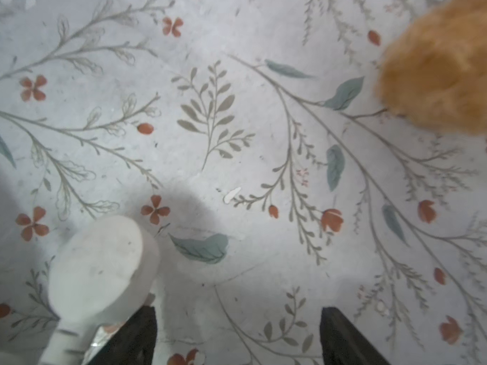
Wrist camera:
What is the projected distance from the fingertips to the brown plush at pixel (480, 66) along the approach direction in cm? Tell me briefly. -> 4.1 cm or so.
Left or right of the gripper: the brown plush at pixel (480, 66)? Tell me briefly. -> My answer: right.
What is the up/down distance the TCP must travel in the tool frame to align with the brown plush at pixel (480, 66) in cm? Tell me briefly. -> Just 8.6 cm up.
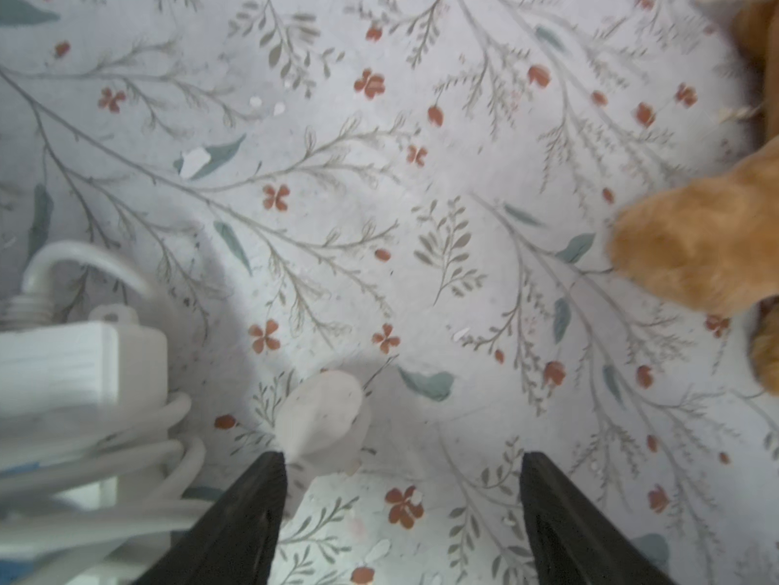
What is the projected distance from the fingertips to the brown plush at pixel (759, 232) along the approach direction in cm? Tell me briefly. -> 7.4 cm or so.
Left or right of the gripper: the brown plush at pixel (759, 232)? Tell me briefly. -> My answer: right.
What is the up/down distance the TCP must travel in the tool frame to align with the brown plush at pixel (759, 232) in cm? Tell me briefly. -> Just 4.4 cm up.
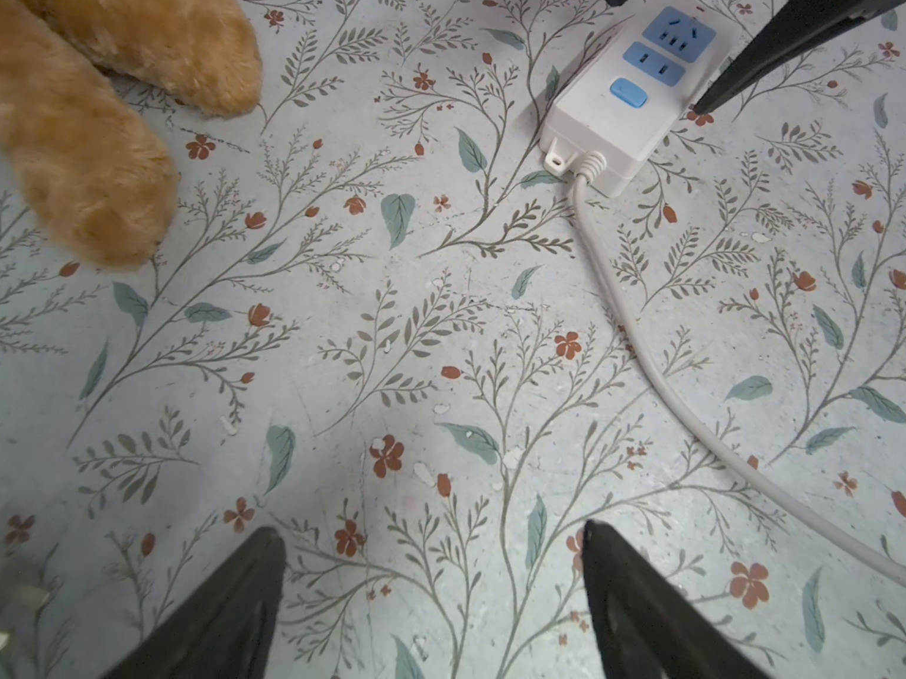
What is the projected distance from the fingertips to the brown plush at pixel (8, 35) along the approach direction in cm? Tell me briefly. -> 14.9 cm or so.
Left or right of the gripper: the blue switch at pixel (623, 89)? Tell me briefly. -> My answer: right.
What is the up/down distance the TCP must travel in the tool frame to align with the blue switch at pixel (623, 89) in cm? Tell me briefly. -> Just 9.6 cm up.
